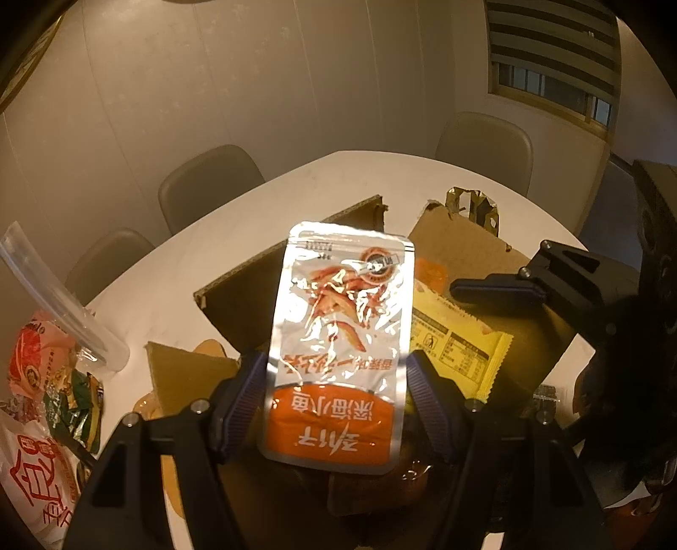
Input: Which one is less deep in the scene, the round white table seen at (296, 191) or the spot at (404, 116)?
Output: It's the round white table seen at (296, 191).
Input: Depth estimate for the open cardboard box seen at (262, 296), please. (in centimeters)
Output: About 15.1 cm.
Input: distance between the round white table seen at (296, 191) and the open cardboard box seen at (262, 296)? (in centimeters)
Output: Best guess: 46.7 cm.
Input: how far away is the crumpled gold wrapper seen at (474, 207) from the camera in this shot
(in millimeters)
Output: Roughly 304 mm from the viewpoint.
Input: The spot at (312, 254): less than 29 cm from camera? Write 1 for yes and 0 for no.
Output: 1
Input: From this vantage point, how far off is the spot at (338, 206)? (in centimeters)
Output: 48.7 cm from the camera.
